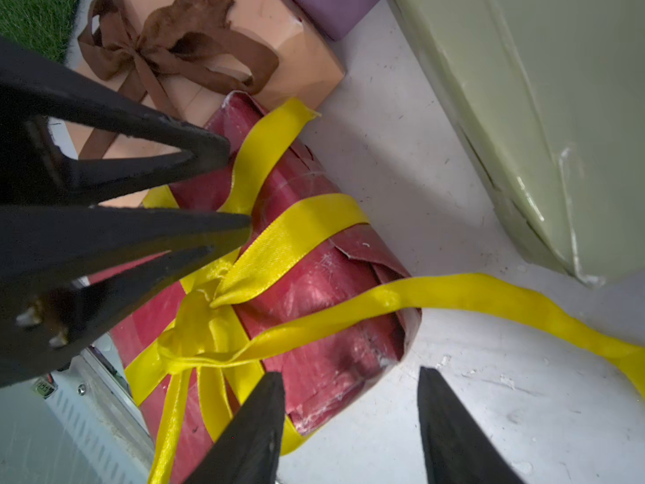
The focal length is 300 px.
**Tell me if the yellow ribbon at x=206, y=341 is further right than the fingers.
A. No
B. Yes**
A

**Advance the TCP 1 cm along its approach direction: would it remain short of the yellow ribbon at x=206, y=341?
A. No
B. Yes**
B

